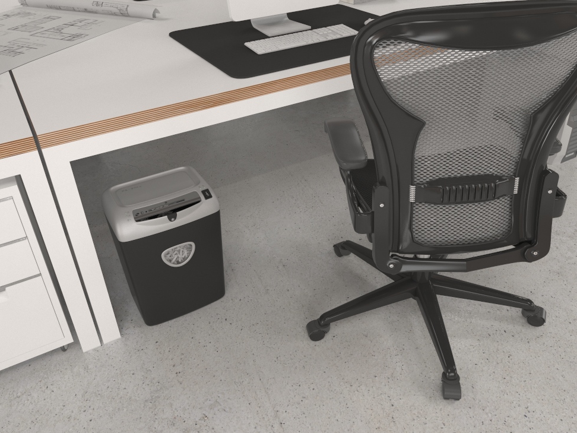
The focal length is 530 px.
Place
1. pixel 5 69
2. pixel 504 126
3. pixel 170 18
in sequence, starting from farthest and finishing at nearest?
pixel 170 18 > pixel 5 69 > pixel 504 126

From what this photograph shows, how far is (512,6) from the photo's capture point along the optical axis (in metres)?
1.05

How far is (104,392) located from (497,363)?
121cm

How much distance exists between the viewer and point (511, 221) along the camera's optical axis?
1456 millimetres

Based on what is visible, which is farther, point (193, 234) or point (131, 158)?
point (131, 158)

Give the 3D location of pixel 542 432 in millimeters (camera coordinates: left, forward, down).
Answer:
(-692, 1453, 587)

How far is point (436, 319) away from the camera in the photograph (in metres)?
1.66

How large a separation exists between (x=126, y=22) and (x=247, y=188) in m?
0.93

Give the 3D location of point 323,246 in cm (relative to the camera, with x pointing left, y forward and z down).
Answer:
(-14, 217, 12)

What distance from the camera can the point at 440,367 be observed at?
5.40 ft

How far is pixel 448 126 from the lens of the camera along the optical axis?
48.8 inches

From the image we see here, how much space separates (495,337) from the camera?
5.70 ft

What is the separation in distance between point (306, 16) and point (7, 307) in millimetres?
1609

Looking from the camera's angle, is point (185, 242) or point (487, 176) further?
point (185, 242)

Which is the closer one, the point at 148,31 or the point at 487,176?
the point at 487,176

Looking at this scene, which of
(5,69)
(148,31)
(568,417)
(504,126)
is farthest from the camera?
(148,31)

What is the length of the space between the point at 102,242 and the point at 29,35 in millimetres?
928

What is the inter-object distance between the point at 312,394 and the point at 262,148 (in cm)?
165

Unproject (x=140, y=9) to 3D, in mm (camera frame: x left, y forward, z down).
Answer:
(671, 2345, -938)

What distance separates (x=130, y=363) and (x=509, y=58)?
1408mm

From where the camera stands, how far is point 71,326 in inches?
73.2

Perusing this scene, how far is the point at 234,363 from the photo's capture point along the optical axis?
5.56 feet

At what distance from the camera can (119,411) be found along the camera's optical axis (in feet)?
5.14
